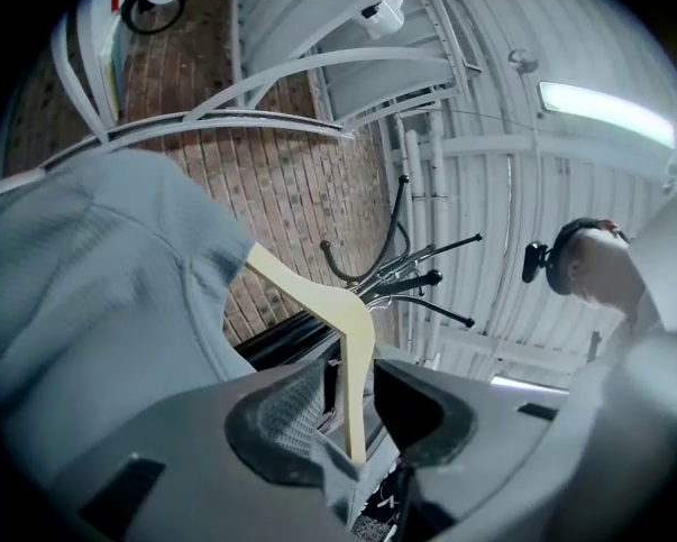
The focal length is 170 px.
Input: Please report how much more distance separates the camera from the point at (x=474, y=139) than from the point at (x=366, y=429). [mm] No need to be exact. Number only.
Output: 531
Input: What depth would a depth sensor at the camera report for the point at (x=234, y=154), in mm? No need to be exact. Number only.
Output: 489
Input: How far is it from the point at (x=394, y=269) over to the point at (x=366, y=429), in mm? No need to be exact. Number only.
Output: 381
